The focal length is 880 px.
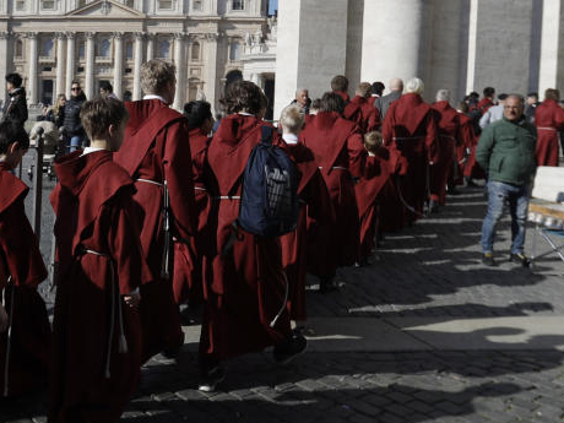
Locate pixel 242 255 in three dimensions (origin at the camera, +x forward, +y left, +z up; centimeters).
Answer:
(461, 21, -23)

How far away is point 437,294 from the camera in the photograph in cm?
671

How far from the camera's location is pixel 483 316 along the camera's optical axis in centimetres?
605

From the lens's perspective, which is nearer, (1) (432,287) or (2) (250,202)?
(2) (250,202)

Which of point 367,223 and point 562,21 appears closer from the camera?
point 367,223

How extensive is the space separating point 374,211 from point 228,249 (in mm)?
3529

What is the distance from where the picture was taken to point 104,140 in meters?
3.55

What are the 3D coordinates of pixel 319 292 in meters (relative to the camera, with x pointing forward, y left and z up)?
(6.69, -0.28, -0.61)

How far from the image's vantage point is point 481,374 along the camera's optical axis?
15.3 feet

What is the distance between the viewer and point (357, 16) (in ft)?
50.1

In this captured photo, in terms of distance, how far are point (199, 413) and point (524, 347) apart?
2.22 metres

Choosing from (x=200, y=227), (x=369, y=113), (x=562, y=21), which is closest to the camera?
(x=200, y=227)

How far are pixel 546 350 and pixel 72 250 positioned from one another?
2.99 metres

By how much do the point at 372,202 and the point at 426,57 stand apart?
574 cm

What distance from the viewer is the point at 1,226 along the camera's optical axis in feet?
12.3

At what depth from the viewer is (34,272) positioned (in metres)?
3.91

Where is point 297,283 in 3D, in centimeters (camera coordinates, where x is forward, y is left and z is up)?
(513, -9, -42)

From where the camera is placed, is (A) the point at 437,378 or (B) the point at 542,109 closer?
(A) the point at 437,378

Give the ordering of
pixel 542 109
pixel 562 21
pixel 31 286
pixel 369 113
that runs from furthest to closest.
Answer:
pixel 562 21 → pixel 542 109 → pixel 369 113 → pixel 31 286

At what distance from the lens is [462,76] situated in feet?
51.3

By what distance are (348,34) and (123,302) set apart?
1243cm

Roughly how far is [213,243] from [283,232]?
42 centimetres

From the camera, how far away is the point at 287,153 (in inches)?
184
